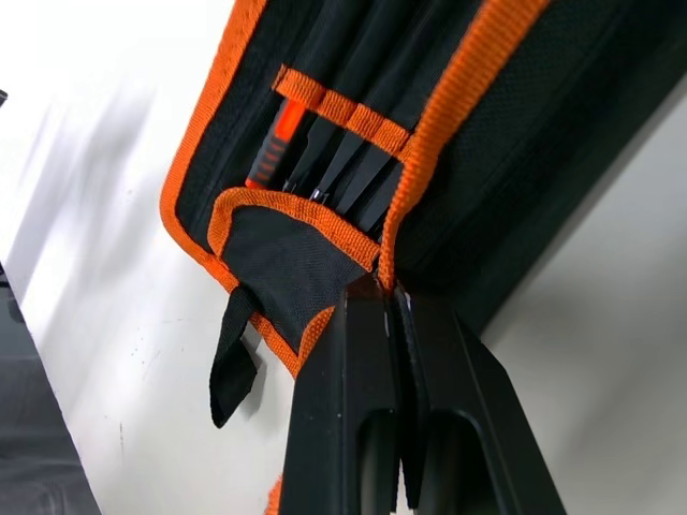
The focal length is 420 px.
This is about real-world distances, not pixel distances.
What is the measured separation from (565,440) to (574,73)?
8.9cm

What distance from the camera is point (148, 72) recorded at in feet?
0.89

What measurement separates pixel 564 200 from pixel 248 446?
0.15m

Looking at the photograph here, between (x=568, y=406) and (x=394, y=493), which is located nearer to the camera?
(x=394, y=493)

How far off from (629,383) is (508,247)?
42 millimetres

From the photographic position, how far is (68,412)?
0.886 ft

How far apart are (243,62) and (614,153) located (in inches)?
4.95

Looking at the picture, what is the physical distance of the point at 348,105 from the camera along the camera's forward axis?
0.14m

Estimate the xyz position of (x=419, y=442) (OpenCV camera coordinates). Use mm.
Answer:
(11, 27, 61)

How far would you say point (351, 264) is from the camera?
0.14 m

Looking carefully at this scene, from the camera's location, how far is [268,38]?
0.15 metres

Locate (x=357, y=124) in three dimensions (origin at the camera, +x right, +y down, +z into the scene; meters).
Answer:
(0.005, -0.042, 0.138)

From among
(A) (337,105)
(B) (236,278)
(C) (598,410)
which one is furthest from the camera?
(B) (236,278)

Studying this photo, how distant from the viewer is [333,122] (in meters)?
0.14

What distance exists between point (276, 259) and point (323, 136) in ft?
0.16

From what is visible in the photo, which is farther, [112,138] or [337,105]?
[112,138]

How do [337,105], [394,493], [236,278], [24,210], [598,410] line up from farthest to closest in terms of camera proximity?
[24,210] > [236,278] > [337,105] > [598,410] > [394,493]

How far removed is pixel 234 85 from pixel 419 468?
5.81 inches

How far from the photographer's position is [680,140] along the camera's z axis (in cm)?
9.8

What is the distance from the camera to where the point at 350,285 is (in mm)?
85

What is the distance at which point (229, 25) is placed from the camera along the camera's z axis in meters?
0.15

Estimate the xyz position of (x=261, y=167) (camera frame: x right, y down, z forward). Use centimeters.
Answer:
(-3.1, -3.3, 16.1)

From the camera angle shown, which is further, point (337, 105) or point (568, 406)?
point (337, 105)
